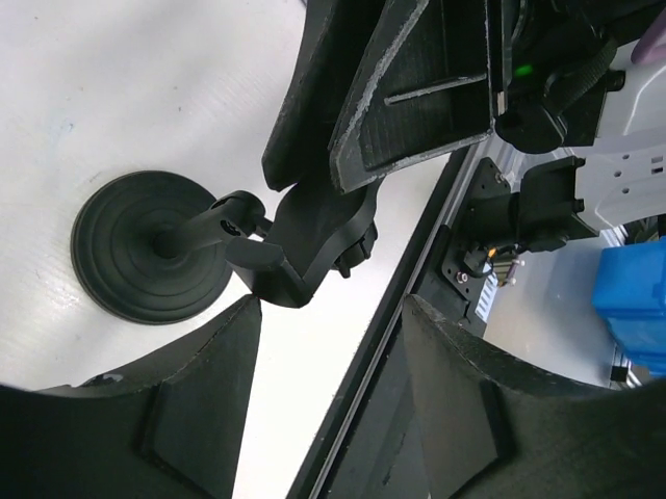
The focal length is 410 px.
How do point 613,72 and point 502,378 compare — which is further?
point 613,72

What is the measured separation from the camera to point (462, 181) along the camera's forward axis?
0.525 m

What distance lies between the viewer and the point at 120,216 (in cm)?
27.7

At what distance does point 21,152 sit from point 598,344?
2.826ft

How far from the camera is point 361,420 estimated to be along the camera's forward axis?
39.5 cm

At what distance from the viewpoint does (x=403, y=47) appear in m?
0.141

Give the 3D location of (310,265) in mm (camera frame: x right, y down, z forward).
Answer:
(-8, 3, 127)

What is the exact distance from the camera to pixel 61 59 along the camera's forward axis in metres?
0.275

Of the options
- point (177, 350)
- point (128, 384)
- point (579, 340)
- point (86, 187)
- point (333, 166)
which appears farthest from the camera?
point (579, 340)

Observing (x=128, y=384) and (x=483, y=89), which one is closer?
(x=128, y=384)

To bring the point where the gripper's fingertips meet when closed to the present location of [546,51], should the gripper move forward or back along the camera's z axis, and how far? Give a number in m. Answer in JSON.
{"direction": "forward", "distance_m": 0.075}

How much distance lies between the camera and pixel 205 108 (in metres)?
0.332

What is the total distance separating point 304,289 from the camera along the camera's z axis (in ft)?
0.413

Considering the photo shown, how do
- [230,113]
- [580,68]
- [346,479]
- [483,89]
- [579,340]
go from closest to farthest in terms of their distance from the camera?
[483,89]
[580,68]
[230,113]
[346,479]
[579,340]

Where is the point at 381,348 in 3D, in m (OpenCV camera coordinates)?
(0.047, 0.096, 0.424)

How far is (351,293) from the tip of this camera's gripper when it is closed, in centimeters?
25.7

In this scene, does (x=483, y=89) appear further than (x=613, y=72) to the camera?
No

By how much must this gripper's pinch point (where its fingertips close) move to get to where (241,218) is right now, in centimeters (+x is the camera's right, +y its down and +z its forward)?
(-4.2, -3.4, 4.0)

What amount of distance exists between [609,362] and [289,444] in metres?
0.687

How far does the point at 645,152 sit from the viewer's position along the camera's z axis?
35.4 cm

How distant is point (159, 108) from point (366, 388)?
31.3 centimetres

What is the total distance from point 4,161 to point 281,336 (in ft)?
0.752

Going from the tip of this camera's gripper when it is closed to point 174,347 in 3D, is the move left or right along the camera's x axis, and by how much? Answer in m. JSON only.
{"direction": "left", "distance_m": 0.036}

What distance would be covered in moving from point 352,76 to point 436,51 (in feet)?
0.109

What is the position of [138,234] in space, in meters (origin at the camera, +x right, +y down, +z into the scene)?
(-0.137, -0.015, 0.282)

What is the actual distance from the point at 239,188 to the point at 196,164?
40 millimetres

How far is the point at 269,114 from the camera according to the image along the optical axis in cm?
36.8
